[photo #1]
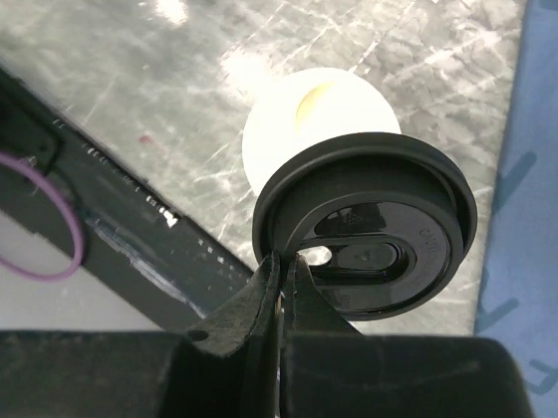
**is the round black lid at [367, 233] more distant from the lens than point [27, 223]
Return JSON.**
{"estimate": false}

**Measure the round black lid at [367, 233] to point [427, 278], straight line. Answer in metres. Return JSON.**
{"estimate_m": 0.035}

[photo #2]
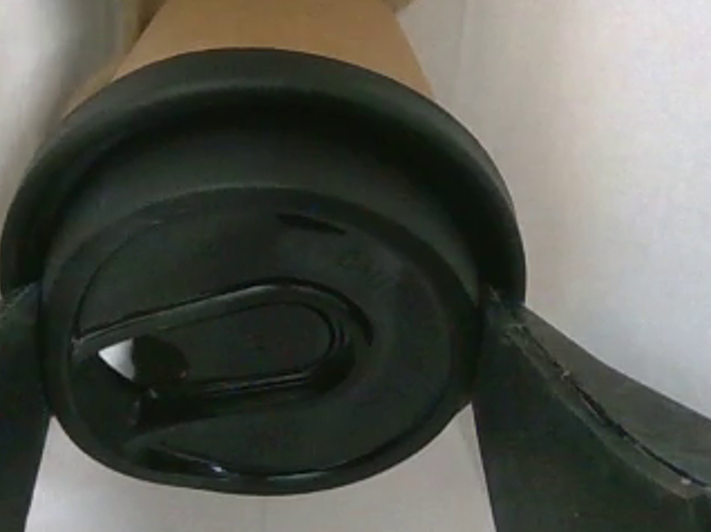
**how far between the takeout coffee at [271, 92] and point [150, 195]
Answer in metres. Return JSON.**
{"estimate_m": 0.023}

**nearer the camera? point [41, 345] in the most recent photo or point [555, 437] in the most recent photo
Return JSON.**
{"estimate": "point [555, 437] in the most recent photo"}

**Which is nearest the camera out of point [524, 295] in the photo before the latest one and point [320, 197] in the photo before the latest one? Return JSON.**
{"estimate": "point [320, 197] in the photo before the latest one"}

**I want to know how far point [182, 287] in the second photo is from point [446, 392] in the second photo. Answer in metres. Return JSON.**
{"estimate_m": 0.046}

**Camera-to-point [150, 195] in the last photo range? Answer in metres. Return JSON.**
{"estimate_m": 0.121}

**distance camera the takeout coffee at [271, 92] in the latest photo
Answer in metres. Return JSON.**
{"estimate_m": 0.124}

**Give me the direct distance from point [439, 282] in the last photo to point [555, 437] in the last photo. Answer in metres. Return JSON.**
{"estimate_m": 0.033}

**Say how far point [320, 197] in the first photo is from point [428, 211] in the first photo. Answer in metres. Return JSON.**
{"estimate_m": 0.037}

